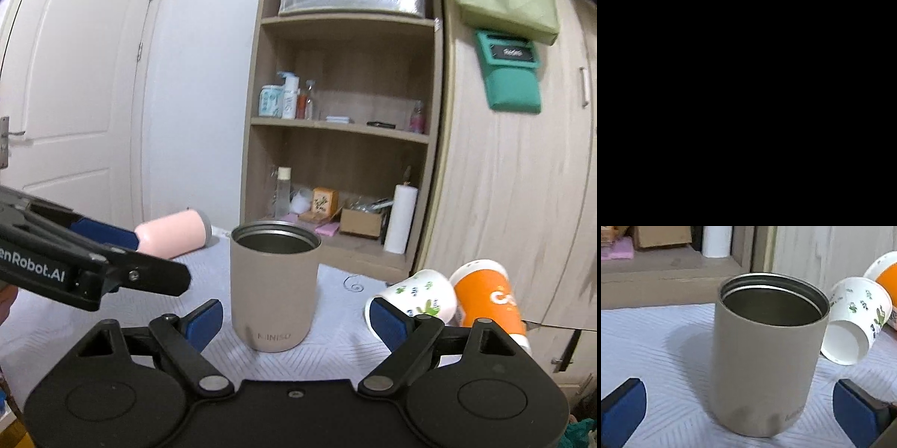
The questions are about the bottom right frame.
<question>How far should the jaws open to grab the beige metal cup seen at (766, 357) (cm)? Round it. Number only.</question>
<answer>7</answer>
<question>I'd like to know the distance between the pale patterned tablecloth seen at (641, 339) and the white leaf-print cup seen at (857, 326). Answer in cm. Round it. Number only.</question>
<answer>21</answer>
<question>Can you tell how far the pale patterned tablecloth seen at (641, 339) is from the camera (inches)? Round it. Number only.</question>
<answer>14</answer>
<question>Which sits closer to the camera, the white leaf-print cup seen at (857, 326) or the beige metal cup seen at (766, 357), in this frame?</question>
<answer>beige metal cup</answer>
